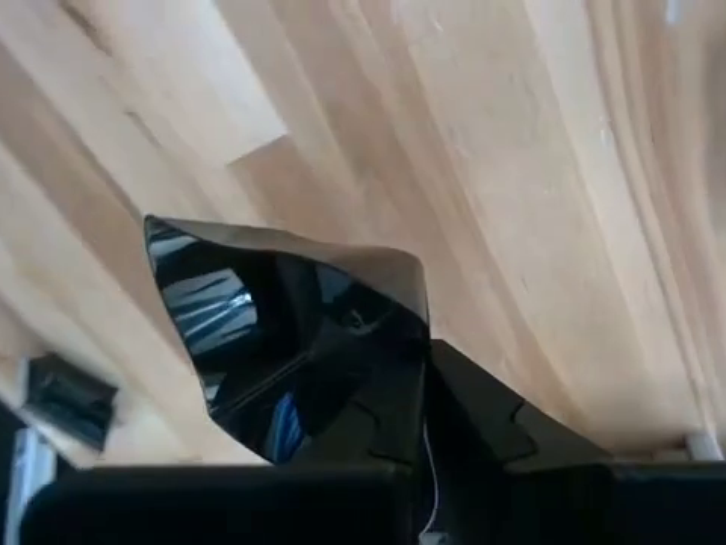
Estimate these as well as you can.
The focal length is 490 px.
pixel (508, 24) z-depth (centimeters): 14.3
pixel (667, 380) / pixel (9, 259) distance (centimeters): 33.3
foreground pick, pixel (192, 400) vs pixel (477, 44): pixel (477, 44)
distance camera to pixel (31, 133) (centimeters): 22.2
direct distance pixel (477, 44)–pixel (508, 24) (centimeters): 1.1
